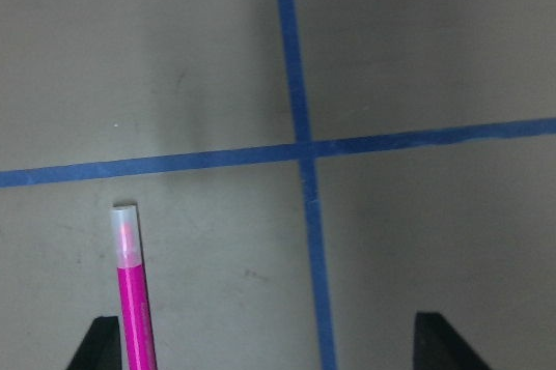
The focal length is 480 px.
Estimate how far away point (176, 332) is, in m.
0.29
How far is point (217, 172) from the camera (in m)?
0.28
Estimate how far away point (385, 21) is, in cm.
27.6
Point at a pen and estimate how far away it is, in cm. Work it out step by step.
Pixel: (137, 326)
Edges: (122, 304), (147, 301)
Apparent span = √((147 − 122)² + (304 − 301)²) = 25 px
Actual span ≈ 1.5 cm
Distance = focal length × actual span / apparent span = 480 × 1.5 / 25 = 28.8 cm
